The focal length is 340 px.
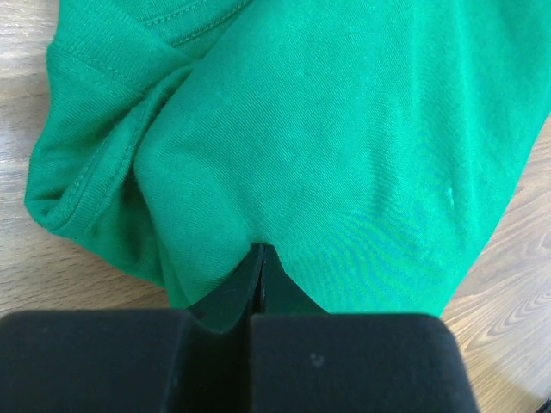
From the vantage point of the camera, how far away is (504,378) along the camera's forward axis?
1.172 ft

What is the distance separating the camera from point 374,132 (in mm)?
166

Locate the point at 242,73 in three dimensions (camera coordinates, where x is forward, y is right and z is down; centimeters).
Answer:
(11.9, -1.3, -4.9)

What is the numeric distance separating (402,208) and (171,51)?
13.9cm

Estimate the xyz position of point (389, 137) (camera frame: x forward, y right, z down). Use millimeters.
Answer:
(172, 57, -38)

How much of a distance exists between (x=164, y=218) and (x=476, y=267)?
260 millimetres

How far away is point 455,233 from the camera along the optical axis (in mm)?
221

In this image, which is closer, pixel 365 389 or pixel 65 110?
pixel 365 389

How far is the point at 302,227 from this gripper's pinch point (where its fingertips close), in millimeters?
20

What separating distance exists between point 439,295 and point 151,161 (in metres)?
0.21

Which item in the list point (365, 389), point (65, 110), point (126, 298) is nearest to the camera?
point (365, 389)

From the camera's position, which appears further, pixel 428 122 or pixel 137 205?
pixel 428 122

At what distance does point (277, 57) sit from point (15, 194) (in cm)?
10.0

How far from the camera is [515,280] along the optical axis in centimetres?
31.9

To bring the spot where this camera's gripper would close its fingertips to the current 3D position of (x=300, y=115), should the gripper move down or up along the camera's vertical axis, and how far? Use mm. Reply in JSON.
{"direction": "up", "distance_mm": 56}

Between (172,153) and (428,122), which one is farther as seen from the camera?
(428,122)

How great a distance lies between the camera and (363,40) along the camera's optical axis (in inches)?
5.87

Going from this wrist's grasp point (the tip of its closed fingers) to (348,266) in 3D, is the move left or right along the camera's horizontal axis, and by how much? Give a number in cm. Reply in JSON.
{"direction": "right", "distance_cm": 4.3}

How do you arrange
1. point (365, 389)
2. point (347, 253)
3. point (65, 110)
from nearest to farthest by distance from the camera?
point (365, 389) → point (65, 110) → point (347, 253)

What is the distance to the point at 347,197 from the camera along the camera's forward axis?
6.56 inches

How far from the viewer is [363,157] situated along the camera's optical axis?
0.17m

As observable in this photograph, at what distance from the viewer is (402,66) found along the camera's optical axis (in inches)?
6.62

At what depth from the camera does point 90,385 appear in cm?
3.0

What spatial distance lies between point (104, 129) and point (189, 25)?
4.8 cm

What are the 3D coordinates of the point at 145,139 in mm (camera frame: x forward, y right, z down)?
(105, -42, -22)

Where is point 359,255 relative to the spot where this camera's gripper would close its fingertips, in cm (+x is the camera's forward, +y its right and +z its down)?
(3.2, 5.0, 0.7)

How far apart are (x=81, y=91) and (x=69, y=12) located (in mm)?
22
